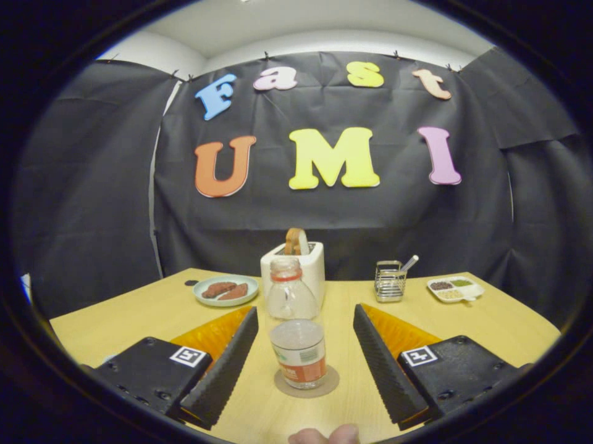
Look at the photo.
Operator: Between pixel column 245, row 107 and pixel column 232, row 243, what's the distance (cm)?
Robot: Around 79 cm.
Operator: Report the depth value at the small divided tray. Give it in cm. Write "null" for anything that's not in the picture.
Robot: Depth: 39 cm.
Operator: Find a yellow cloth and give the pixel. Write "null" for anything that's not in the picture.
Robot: null
Operator: Let me know the depth of the white toaster. Give it in cm. Write "null" for anything that's not in the picture.
Robot: About 42 cm.
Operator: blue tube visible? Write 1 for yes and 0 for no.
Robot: 0
